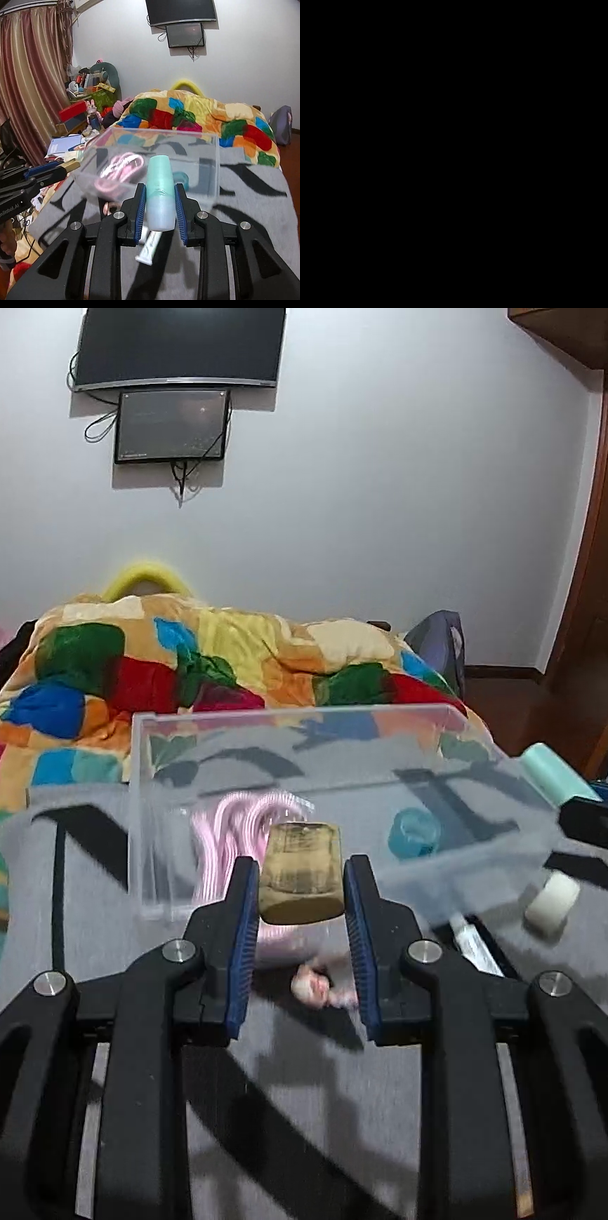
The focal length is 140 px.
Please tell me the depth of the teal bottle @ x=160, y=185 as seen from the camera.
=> 4.6 inches
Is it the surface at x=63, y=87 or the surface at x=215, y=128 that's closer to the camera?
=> the surface at x=215, y=128
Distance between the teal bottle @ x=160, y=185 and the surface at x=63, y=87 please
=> 83.2 inches
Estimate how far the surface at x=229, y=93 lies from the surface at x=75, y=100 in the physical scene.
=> 77.1 inches
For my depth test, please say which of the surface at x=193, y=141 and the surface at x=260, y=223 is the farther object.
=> the surface at x=193, y=141
